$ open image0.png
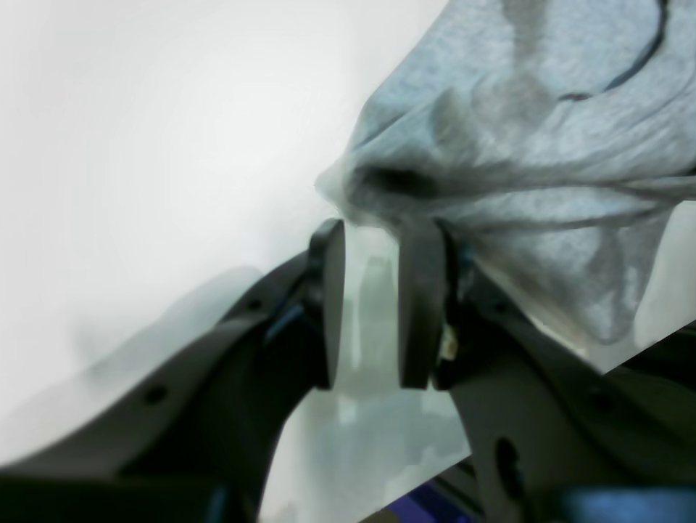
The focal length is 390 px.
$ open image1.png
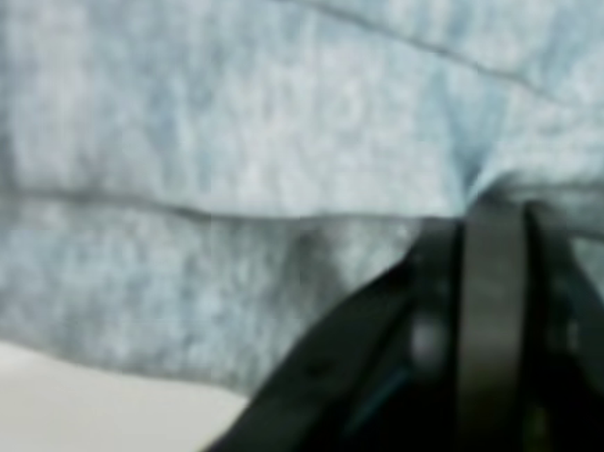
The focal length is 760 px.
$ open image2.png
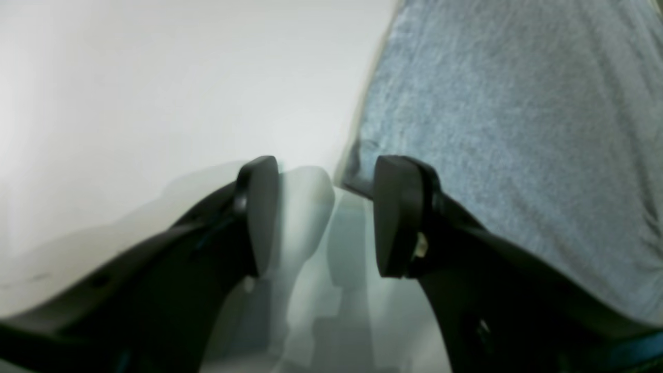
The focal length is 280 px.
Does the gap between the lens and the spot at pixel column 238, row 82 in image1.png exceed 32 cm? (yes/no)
No.
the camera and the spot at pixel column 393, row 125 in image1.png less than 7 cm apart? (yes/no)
No.
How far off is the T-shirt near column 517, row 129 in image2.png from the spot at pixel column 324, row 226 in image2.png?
Around 15.1 cm, point to point.
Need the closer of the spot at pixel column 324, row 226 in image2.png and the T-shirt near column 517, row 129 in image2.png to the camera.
The nearer one is the spot at pixel column 324, row 226 in image2.png.
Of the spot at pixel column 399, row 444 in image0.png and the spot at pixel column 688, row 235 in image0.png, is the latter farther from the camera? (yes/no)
Yes.
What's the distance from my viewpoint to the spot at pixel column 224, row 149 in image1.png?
Its depth is about 12.9 cm.
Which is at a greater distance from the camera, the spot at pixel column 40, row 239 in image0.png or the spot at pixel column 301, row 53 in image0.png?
Farther: the spot at pixel column 301, row 53 in image0.png
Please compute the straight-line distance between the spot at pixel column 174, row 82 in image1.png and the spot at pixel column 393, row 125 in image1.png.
I'd say 3.5 cm.
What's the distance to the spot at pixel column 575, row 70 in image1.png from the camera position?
Around 12.0 cm.
